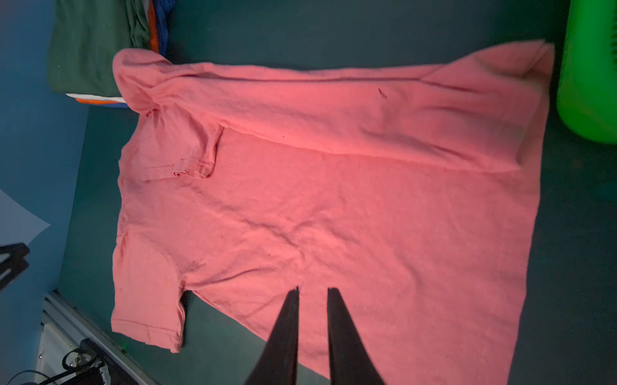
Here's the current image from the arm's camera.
Question: Which would the camera see as farther away: the surface at (106, 17) or the surface at (485, 303)?
Answer: surface at (106, 17)

Question: Which would the camera see as farther away: the surface at (336, 244) or the surface at (274, 162)?
Answer: surface at (274, 162)

Question: Which would the camera see as farther away: the surface at (214, 35) or the surface at (422, 219)?
Answer: surface at (214, 35)

